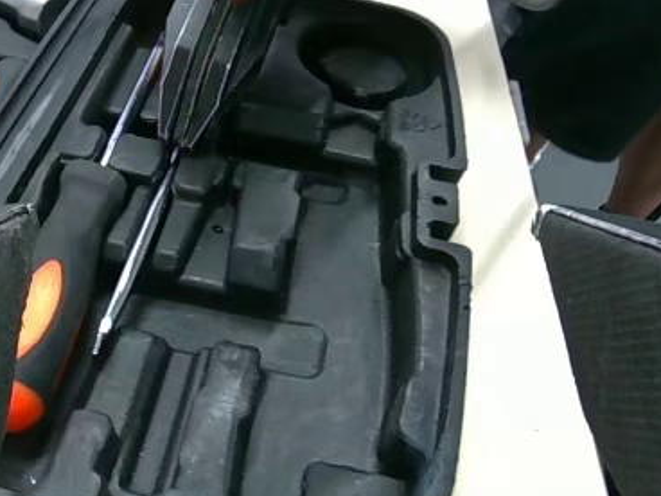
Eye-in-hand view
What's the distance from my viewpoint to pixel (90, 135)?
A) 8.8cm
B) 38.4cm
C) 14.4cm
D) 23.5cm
D
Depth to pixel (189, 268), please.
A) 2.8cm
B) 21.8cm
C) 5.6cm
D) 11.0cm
B
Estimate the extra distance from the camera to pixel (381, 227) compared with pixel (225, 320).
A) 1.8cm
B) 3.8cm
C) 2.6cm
B
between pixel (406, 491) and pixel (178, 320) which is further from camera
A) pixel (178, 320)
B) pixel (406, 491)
A
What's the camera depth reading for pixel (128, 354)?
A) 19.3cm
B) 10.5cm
A
